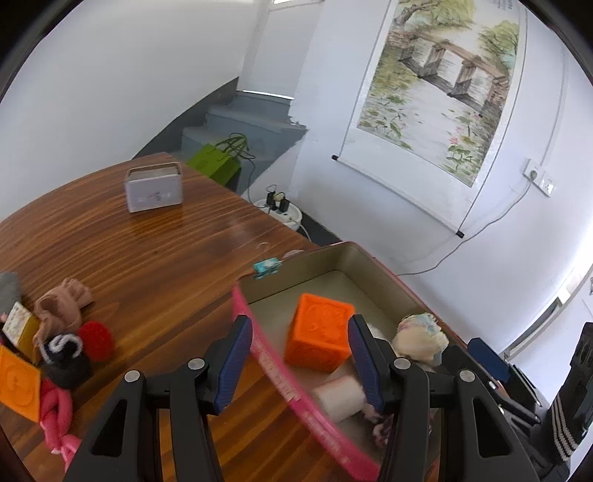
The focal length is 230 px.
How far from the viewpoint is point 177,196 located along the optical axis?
35.7 centimetres

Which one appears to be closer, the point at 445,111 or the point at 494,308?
the point at 445,111

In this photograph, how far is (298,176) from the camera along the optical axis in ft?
4.57

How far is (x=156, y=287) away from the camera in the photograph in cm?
23.4

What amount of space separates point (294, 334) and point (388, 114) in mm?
1107

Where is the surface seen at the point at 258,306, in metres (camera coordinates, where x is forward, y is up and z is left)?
(0.251, -0.051, 0.047)

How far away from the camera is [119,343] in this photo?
16.8 cm

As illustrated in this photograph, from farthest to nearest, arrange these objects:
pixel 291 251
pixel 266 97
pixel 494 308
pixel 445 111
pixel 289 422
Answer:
pixel 266 97, pixel 494 308, pixel 445 111, pixel 291 251, pixel 289 422

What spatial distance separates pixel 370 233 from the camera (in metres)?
1.20

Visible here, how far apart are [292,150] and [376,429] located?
4.563ft

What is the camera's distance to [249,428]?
0.15 m

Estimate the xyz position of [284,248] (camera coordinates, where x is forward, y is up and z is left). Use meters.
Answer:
(0.345, 0.018, 0.024)

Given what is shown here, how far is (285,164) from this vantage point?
131.1cm

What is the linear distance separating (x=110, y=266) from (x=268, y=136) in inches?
47.56

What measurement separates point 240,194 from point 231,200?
0.87 meters

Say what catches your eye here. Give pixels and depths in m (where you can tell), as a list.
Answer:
- wooden table (130, 252): 0.257 m
- teal binder clip (266, 268): 0.218 m
- red pompom (95, 340)
- tan sock (65, 308)
- grey tin (155, 189): 0.322 m
- orange cube (319, 337): 0.180 m

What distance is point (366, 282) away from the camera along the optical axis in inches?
11.84

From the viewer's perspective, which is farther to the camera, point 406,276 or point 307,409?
point 406,276
